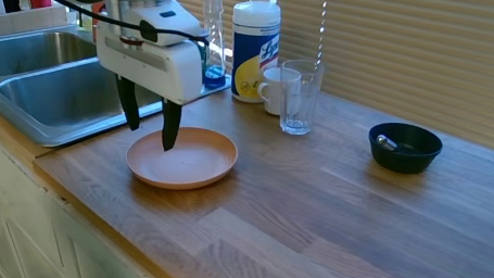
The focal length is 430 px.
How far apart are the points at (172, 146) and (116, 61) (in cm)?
14.8
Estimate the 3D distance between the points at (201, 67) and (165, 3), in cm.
9.0
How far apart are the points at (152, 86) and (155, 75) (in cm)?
2.0
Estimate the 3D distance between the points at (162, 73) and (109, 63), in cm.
13.0
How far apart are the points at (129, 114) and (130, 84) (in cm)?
5.0
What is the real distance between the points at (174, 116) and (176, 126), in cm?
2.1
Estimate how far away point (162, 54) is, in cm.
53.5
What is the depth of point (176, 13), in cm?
53.8
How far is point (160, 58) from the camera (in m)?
0.553
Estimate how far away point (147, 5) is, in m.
0.521
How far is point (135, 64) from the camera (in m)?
0.595
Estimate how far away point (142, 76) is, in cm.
59.3
